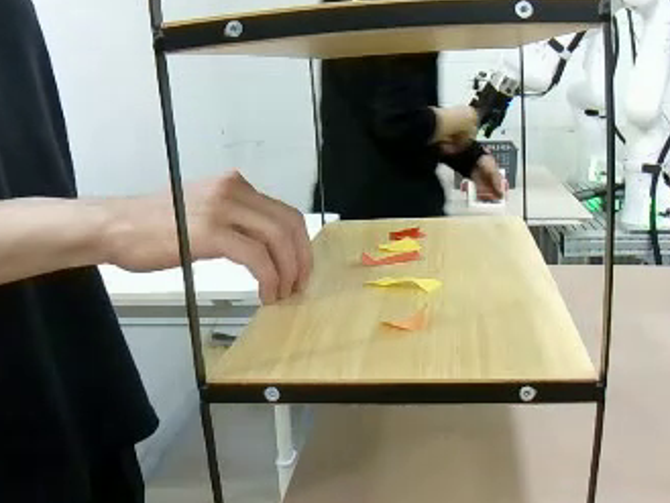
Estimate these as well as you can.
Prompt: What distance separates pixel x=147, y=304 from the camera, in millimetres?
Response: 1165 millimetres

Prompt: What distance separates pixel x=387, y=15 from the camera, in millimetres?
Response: 319 millimetres

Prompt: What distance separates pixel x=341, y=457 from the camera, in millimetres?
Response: 599 millimetres

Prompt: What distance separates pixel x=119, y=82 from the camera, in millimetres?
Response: 2383 millimetres

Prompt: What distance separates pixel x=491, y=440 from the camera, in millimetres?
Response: 609 millimetres

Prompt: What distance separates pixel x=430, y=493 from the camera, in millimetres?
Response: 537 millimetres

